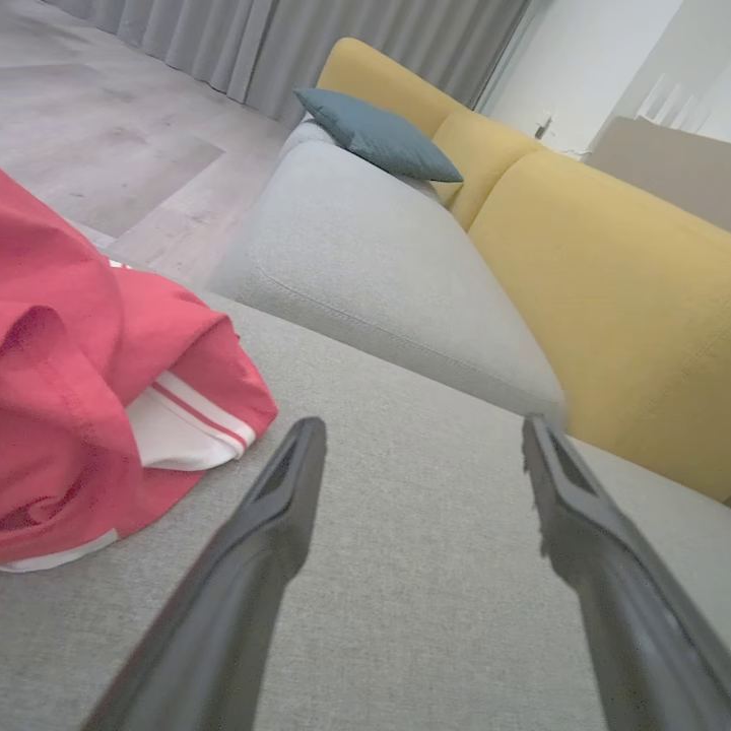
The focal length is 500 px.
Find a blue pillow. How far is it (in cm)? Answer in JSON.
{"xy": [374, 133], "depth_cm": 158.3}
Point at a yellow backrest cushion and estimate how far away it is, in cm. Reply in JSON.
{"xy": [693, 336], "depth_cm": 70.3}
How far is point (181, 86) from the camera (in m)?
2.70
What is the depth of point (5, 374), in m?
0.16
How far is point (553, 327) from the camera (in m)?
1.00
